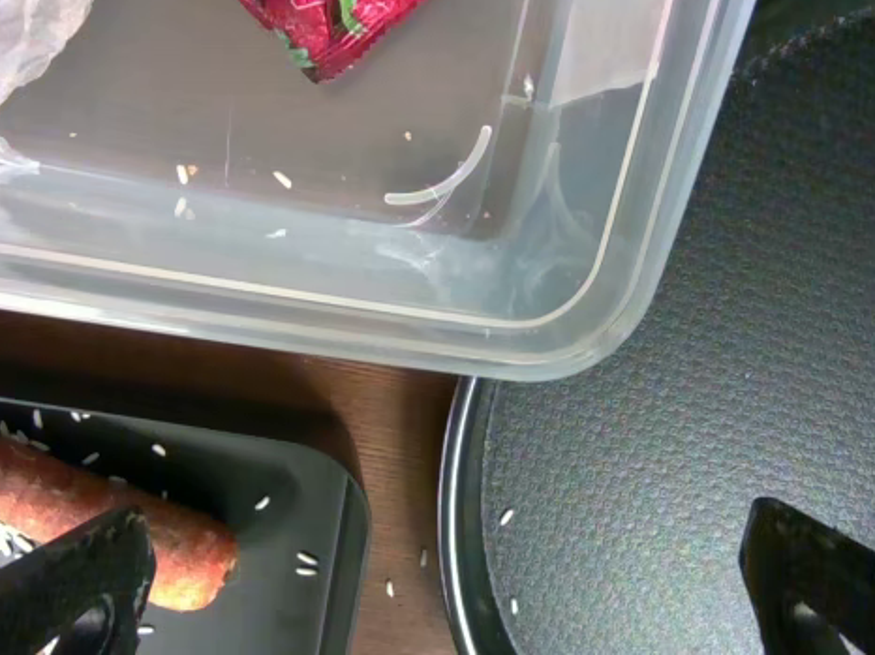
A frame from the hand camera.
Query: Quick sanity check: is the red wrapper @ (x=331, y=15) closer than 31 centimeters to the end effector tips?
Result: Yep
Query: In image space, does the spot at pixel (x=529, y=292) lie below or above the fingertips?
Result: Above
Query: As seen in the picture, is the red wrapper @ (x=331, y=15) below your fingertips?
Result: Nope
